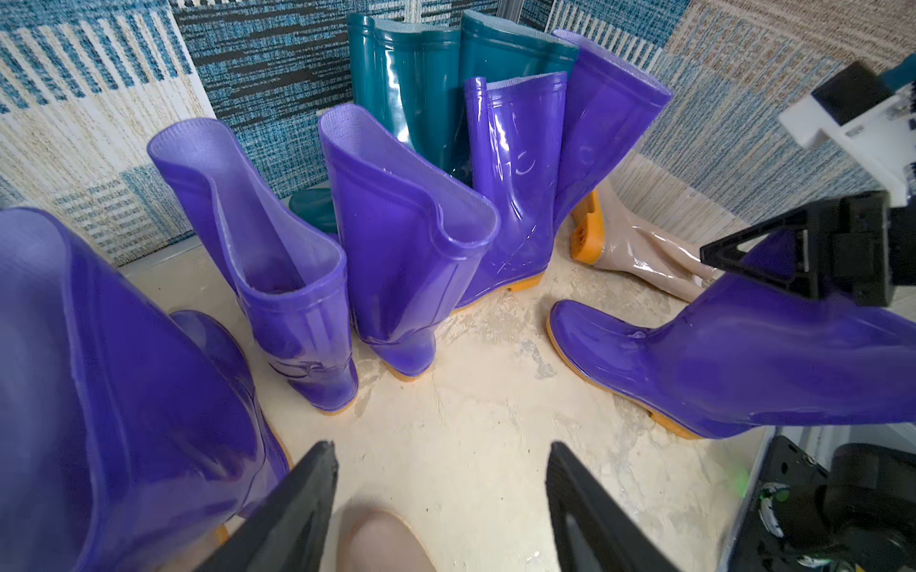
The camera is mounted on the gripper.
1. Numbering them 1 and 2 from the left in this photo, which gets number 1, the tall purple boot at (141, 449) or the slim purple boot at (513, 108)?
The tall purple boot
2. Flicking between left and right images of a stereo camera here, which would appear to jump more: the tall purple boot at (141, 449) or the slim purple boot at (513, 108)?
The tall purple boot
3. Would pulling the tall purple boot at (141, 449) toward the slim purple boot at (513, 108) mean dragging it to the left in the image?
No
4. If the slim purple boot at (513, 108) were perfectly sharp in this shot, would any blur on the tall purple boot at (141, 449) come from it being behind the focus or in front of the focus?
In front of the focus
